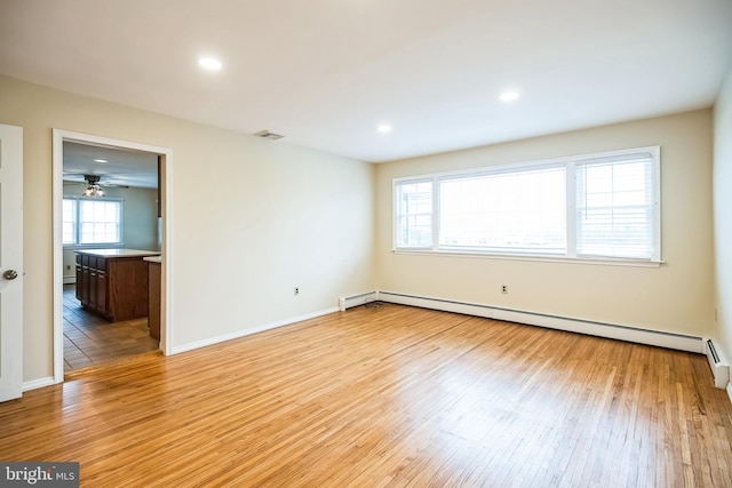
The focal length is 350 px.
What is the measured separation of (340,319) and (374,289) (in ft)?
4.83

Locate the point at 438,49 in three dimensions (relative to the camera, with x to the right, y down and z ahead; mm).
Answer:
(495, -1324, 2404)

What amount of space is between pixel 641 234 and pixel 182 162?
5131mm

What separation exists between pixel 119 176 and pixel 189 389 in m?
6.82

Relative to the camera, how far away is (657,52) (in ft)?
7.98

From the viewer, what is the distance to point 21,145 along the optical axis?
106 inches

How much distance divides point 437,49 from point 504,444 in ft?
8.42

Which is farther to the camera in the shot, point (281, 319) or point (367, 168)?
point (367, 168)

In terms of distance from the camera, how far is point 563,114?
12.2 ft

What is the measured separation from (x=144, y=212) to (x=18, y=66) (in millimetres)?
8086

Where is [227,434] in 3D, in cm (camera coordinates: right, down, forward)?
(-87, 120, 221)

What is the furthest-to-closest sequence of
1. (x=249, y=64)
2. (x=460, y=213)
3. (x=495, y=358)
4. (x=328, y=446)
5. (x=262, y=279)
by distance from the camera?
(x=460, y=213) > (x=262, y=279) > (x=495, y=358) > (x=249, y=64) > (x=328, y=446)

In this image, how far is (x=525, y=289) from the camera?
480 centimetres

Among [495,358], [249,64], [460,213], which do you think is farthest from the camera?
[460,213]

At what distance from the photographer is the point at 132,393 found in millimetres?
2797

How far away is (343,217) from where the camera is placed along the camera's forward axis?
579cm

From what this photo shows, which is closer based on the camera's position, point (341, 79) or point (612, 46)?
point (612, 46)

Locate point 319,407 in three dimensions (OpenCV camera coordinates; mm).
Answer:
(-337, 1191, 2570)

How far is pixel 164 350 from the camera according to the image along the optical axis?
3.69 meters

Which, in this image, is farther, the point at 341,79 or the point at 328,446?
the point at 341,79

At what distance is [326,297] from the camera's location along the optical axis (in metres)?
5.52

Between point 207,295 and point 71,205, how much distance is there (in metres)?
7.26

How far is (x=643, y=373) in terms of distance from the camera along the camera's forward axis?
317 centimetres
